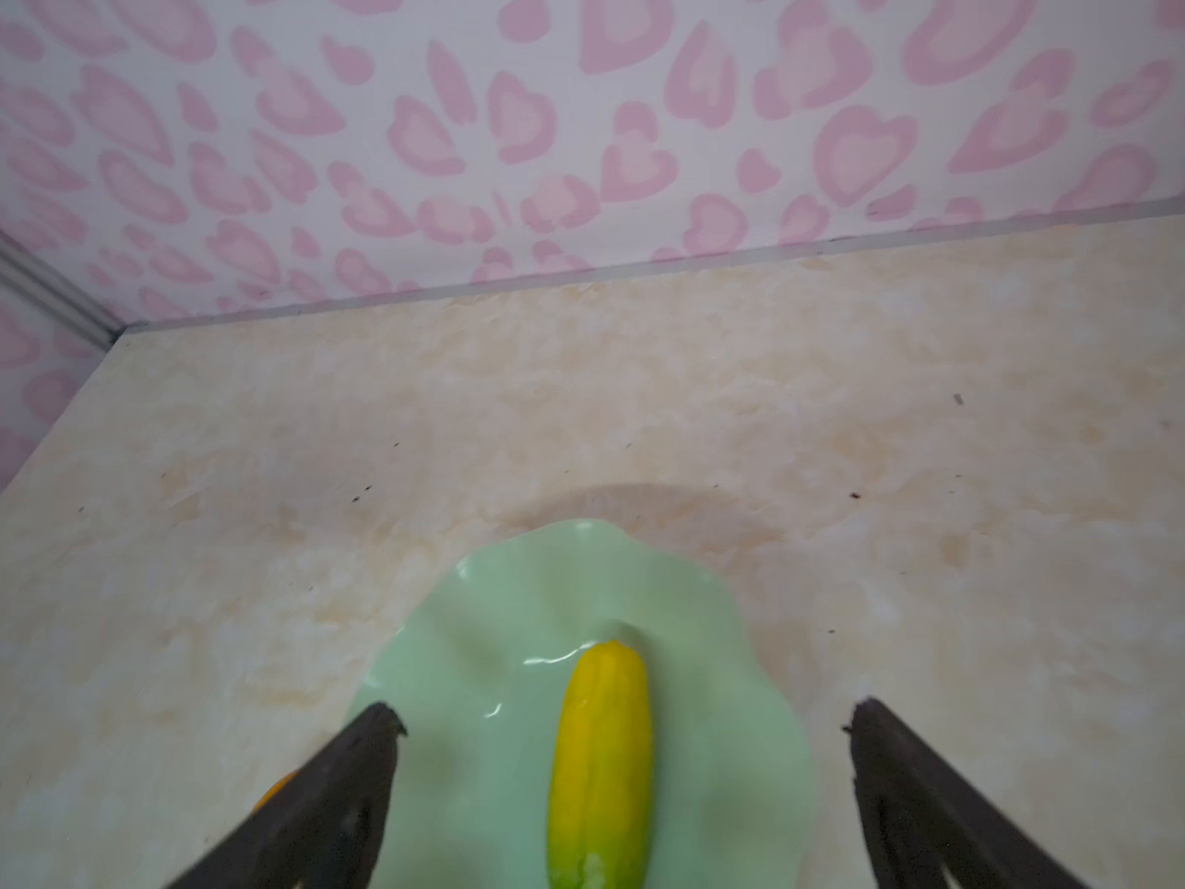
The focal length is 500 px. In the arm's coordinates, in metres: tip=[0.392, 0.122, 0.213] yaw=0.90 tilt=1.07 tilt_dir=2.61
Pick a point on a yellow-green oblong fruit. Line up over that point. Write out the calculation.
Yellow-green oblong fruit: at (601, 791)
Where the gripper would land: (705, 768)
Gap right in the image ≈ -0.045 m
Gap up in the image ≈ -0.009 m
Image right, in the arm's axes = (cos(yaw), sin(yaw)) = (cos(0.90), sin(0.90)) = (0.622, 0.783)
Image up, in the arm's axes = (-sin(yaw), cos(yaw)) = (-0.783, 0.622)
Move = gap right × image right + gap up × image up = -0.045 × (0.622, 0.783) + (-0.009) × (-0.783, 0.622) = (-0.021, -0.041) m
Target = tip + move = (0.392, 0.122) + (-0.021, -0.041) = (0.371, 0.081) m
Distance to move = √((-0.021)² + (-0.041)²) = 0.046 m
Already lined up (within 0.02 m)? 0.046 ≥ 0.02, so no
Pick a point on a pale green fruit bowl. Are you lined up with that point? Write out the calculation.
Pale green fruit bowl: at (472, 671)
Where the gripper would land: (705, 768)
Gap right in the image ≈ -0.127 m
Gap up in the image ≈ 0.046 m
Image right, in the arm's axes = (cos(yaw), sin(yaw)) = (cos(0.90), sin(0.90)) = (0.622, 0.783)
Image up, in the arm's axes = (-sin(yaw), cos(yaw)) = (-0.783, 0.622)
Move = gap right × image right + gap up × image up = -0.127 × (0.622, 0.783) + 0.046 × (-0.783, 0.622) = (-0.115, -0.071) m
Target = tip + move = (0.392, 0.122) + (-0.115, -0.071) = (0.277, 0.051) m
Distance to move = √((-0.115)² + (-0.071)²) = 0.135 m
Lined up (within 0.02 m)? 0.135 ≥ 0.02, so no
